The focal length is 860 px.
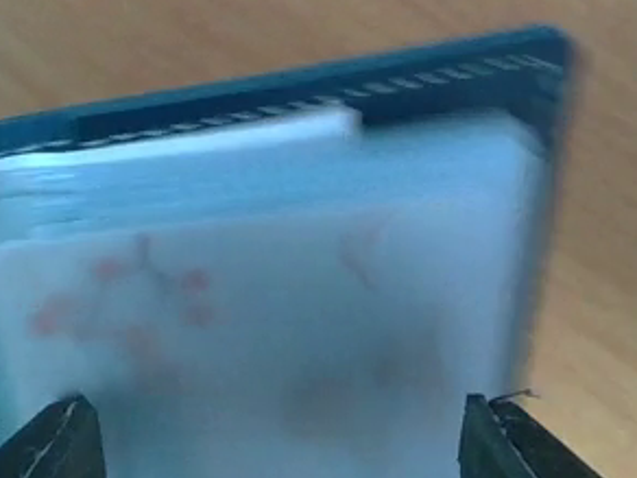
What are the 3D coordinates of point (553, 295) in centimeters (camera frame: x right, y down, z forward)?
(6.6, 1.6, 25.0)

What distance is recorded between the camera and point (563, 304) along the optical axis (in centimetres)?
24.9

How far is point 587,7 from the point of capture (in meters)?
0.255

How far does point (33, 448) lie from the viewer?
8.0 cm

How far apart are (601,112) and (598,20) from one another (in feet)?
0.092

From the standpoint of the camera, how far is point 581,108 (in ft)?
0.830

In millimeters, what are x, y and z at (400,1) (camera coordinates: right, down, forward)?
(25, -72, 256)

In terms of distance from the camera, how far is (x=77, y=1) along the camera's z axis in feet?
0.847

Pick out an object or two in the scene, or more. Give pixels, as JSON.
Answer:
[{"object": "card holder", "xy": [306, 90]}]

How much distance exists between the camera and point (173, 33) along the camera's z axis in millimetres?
257

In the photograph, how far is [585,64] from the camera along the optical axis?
0.254 metres

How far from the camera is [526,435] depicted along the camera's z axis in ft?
0.278
